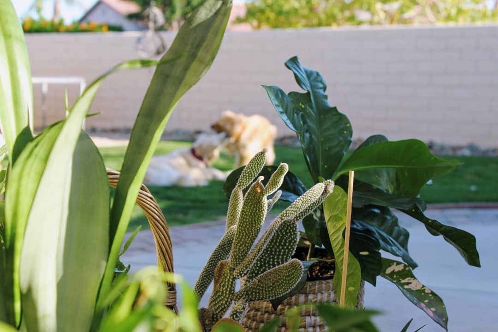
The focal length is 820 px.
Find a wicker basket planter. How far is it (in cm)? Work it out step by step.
Pixel: (156, 233)
Edges: (109, 168), (177, 311)
Size in the image = √((177 - 109)² + (311 - 168)²) = 158 px
Physical size ≈ 26.6 cm
Depth = focal length · physical size / size in the image = 820 · 26.6 / 158 = 138.1 cm
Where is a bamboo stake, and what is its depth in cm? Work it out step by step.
Pixel: (347, 239)
Edges: (342, 306), (352, 170)
Size in the image = √((352 - 342)² + (306 - 170)²) = 136 px
Physical size ≈ 20.8 cm
Depth = focal length · physical size / size in the image = 820 · 20.8 / 136 = 125.4 cm
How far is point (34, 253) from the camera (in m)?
1.004
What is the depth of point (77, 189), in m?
1.049
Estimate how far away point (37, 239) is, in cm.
100.3
